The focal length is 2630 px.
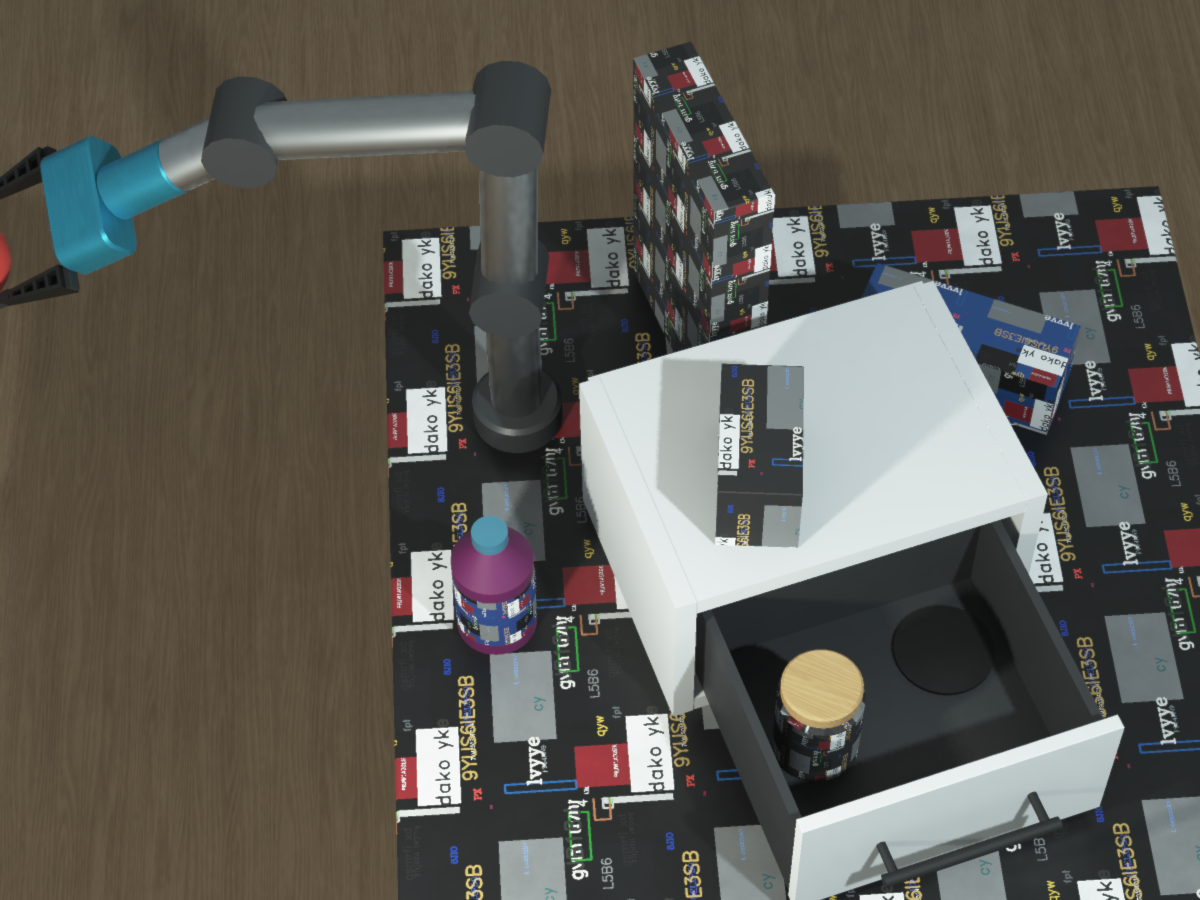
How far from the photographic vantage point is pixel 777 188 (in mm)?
3626

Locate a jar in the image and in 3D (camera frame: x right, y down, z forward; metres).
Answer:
[818, 715], at (0.172, 0.208, 2.064)

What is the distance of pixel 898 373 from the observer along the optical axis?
218.8 cm

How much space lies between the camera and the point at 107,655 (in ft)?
10.559

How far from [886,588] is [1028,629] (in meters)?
0.134

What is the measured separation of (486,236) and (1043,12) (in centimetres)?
187.8

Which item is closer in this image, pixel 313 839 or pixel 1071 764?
pixel 1071 764

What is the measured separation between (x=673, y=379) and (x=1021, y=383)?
13.25 inches

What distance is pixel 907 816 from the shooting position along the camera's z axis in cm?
201.6

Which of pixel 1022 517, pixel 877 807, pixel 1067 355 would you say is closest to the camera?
pixel 877 807

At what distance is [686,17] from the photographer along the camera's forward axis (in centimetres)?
381.0

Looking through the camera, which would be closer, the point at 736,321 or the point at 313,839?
the point at 736,321

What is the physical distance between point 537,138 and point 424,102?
0.102m

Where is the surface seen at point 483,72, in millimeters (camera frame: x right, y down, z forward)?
(-91, -294, 2044)

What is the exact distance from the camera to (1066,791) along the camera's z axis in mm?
2083

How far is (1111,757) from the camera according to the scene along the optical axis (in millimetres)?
2059

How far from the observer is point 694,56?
7.322 feet

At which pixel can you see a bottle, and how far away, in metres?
(494, 587), 2.158 metres

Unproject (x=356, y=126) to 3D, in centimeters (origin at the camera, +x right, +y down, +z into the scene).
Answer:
(-19.2, -25.4, 206.8)
